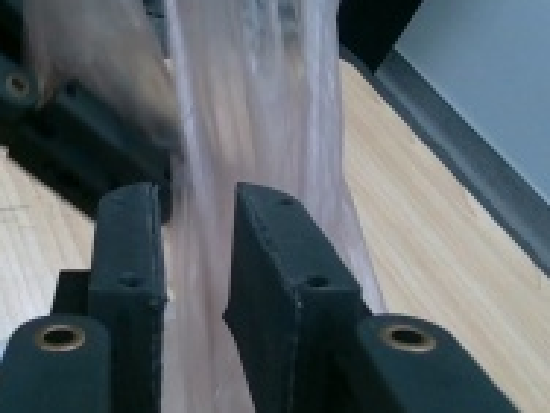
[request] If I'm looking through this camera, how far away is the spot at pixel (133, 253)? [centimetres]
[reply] The spot at pixel (133, 253) sits about 8.4 cm away.
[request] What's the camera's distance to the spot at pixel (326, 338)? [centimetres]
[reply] It's roughly 8.0 cm from the lens.
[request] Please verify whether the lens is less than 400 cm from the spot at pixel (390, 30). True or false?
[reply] true
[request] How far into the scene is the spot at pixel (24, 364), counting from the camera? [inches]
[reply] Maybe 2.4 in.
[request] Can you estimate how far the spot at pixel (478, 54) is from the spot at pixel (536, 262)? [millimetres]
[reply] They're about 523 mm apart.
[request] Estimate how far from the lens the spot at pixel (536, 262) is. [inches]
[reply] Looks like 63.2 in.
